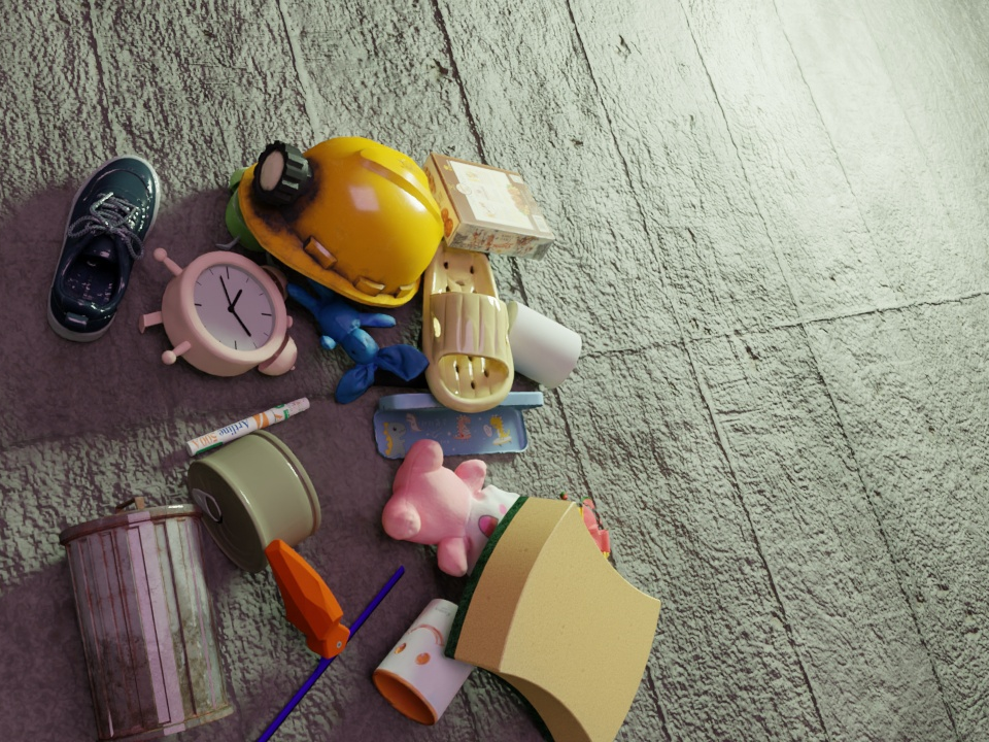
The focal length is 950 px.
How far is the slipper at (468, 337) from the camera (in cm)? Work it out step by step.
Opposite edges: (443, 242), (460, 412)
True size across the view ≈ 20.3 cm
Size in pixels = √((460 - 443)² + (412 - 242)²) = 171 px
Distance = focal length · true size / size in pixels = 950 · 20.3 / 171 = 112.8 cm
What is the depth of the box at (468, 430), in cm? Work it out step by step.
Opposite edges: (373, 415), (540, 406)
True size across the view ≈ 20.0 cm
Size in pixels = √((540 - 373)² + (415 - 406)²) = 167 px
Distance = focal length · true size / size in pixels = 950 · 20.0 / 167 = 113.8 cm
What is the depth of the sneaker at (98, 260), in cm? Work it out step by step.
Opposite edges: (135, 156), (66, 339)
True size across the view ≈ 20.6 cm
Size in pixels = √((135 - 66)² + (339 - 156)²) = 196 px
Distance = focal length · true size / size in pixels = 950 · 20.6 / 196 = 99.8 cm
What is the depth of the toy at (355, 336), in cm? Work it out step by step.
Opposite edges: (290, 281), (346, 403)
True size across the view ≈ 15.4 cm
Size in pixels = √((346 - 290)² + (403 - 281)²) = 134 px
Distance = focal length · true size / size in pixels = 950 · 15.4 / 134 = 109.2 cm
